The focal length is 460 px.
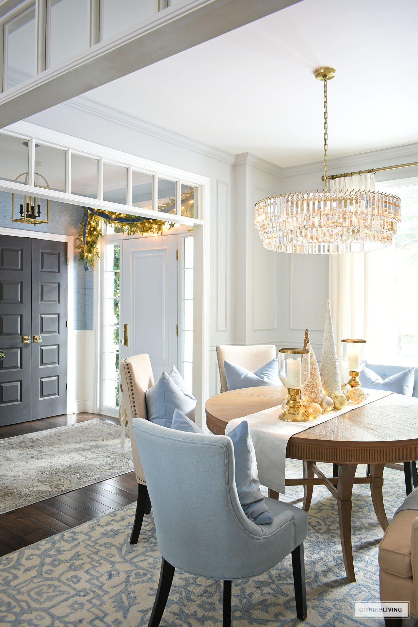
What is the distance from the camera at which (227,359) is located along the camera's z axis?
388 centimetres

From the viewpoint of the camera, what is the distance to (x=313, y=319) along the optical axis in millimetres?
5020

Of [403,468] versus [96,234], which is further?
[96,234]

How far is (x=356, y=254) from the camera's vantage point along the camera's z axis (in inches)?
180

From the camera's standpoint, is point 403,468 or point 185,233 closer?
point 403,468

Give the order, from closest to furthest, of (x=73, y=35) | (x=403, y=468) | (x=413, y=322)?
1. (x=73, y=35)
2. (x=403, y=468)
3. (x=413, y=322)

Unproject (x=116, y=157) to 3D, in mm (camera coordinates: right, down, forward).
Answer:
(-728, -1233, 3643)

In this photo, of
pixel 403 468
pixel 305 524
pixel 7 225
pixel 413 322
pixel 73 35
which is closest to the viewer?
pixel 305 524

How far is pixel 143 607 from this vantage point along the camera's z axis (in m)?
2.03

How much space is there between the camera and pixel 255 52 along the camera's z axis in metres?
2.75

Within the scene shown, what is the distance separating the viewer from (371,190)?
4.43m

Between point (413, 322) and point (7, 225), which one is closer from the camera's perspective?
point (413, 322)

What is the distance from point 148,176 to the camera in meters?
3.96

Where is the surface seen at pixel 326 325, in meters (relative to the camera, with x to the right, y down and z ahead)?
(0.67, 0.07, 2.62)

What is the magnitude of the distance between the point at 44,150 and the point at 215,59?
1.28 meters

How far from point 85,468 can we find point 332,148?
12.1ft

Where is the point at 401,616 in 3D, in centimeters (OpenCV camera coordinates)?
(68, 107, 164)

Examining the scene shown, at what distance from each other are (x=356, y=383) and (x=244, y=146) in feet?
8.84

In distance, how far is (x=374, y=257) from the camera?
4.52 m

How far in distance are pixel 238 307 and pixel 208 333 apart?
1.72 feet

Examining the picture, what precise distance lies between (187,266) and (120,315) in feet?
3.96

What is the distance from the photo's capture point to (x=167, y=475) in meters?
1.64

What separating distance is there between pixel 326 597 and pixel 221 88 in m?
3.12
